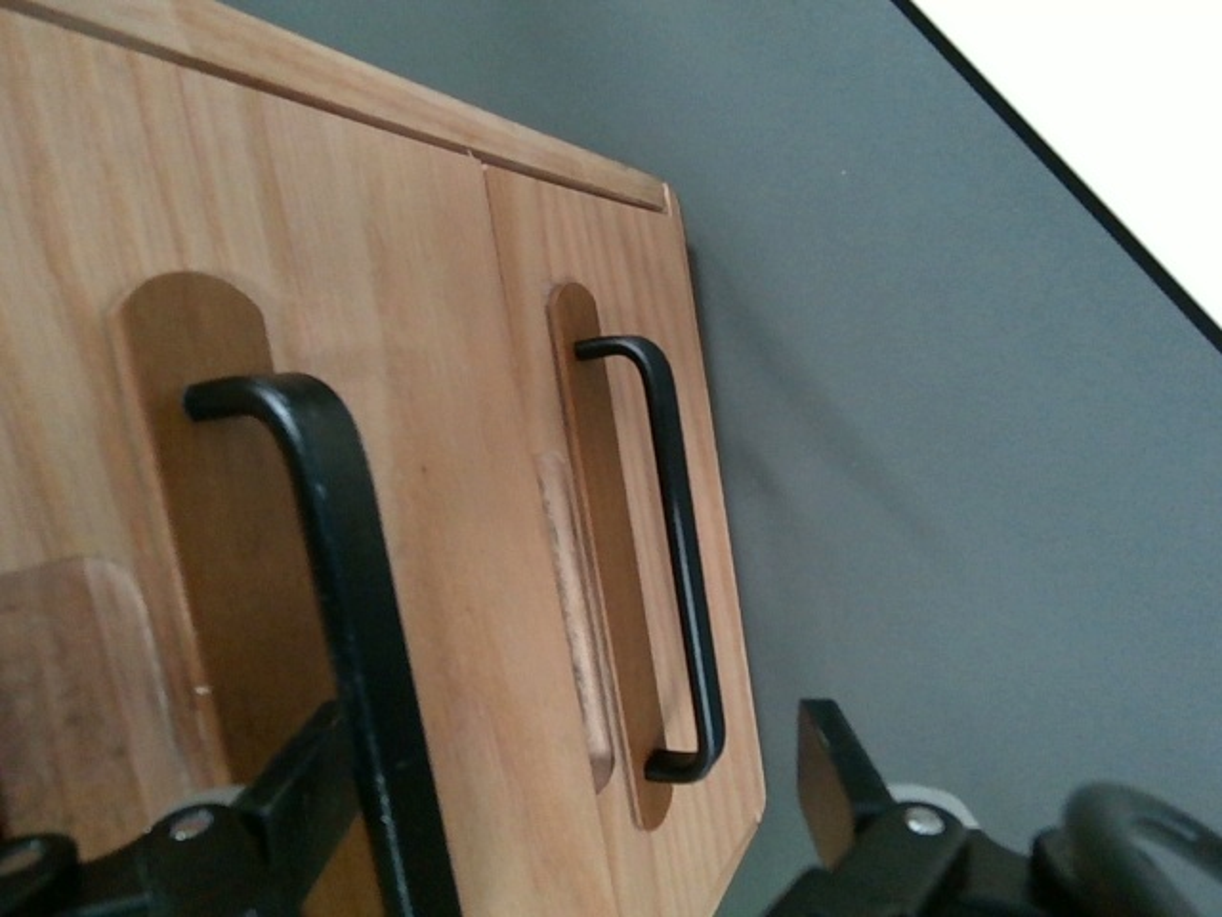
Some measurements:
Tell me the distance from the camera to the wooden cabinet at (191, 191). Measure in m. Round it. 0.15 m
